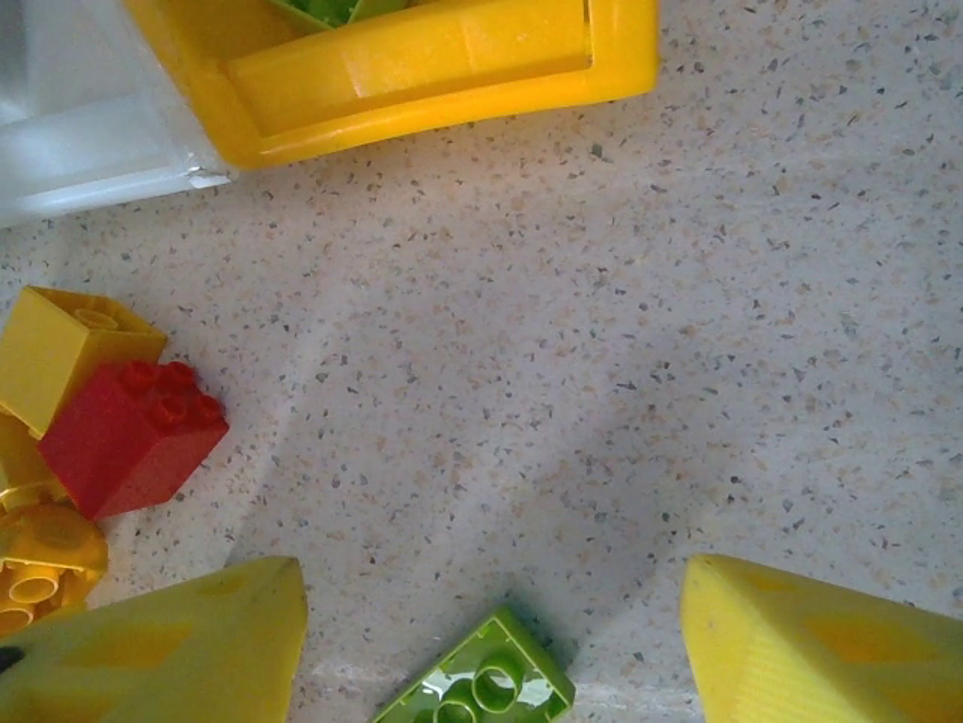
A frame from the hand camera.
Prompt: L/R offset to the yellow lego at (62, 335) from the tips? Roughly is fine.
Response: The left/right gap between the gripper fingers and the yellow lego at (62, 335) measures 13 centimetres to the left.

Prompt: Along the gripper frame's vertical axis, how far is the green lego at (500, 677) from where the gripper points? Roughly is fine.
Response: In the gripper frame, the vertical correction needed to align with the green lego at (500, 677) is 8 centimetres down.

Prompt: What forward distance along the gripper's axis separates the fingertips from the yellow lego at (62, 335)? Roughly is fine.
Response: The remaining forward travel before the fingers are even with the yellow lego at (62, 335) is 10 centimetres.

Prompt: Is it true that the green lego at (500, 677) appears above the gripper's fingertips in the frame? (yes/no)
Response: No.

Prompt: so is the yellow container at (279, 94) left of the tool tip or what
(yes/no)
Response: yes

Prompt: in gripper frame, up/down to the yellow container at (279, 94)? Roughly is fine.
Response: In the gripper's frame, the yellow container at (279, 94) sits relative to its pointing line, up or down, at 7 centimetres up.

